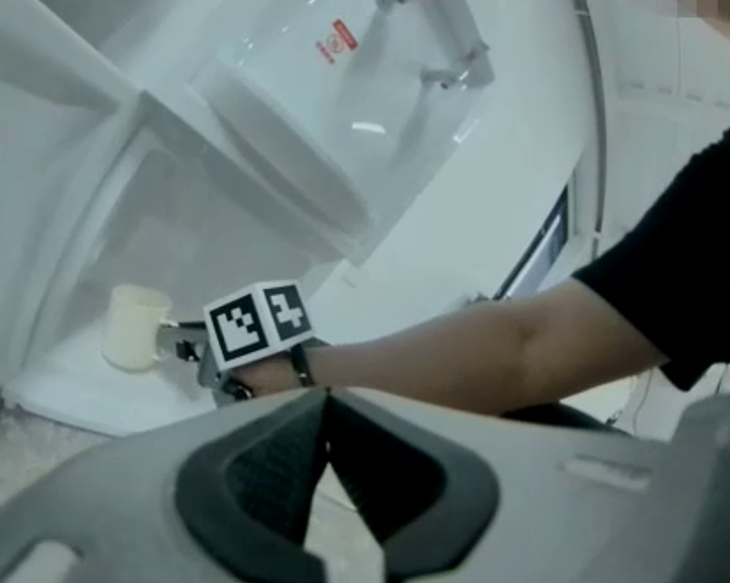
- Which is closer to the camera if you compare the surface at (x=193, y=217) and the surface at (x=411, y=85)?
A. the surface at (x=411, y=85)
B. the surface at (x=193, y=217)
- B
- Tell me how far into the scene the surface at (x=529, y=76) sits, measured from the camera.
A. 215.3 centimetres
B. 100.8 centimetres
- B
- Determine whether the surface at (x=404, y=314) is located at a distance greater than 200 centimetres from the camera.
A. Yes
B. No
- B
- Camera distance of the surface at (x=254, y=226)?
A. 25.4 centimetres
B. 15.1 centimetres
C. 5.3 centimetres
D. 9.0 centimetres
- A
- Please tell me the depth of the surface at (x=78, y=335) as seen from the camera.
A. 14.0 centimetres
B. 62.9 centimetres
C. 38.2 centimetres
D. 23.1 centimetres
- D
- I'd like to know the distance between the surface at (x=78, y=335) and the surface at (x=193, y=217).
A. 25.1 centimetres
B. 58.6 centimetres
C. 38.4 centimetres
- A
